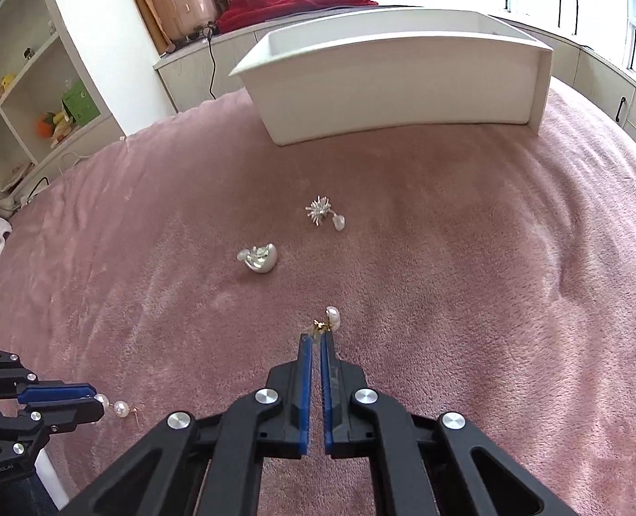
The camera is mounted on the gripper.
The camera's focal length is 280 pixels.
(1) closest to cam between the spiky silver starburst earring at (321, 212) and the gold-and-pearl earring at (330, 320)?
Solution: gold-and-pearl earring
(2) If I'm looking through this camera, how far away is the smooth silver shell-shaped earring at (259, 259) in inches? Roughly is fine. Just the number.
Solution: 7
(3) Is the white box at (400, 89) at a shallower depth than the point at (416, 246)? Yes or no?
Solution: No
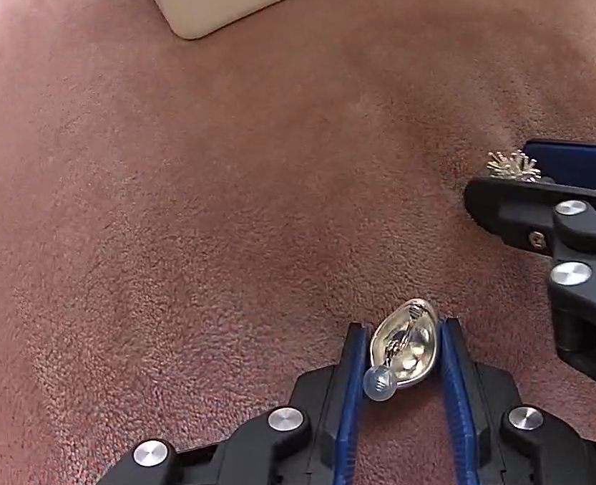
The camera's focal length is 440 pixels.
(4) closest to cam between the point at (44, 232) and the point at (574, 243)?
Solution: point at (574, 243)
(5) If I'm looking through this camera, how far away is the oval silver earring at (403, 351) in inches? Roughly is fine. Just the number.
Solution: 4
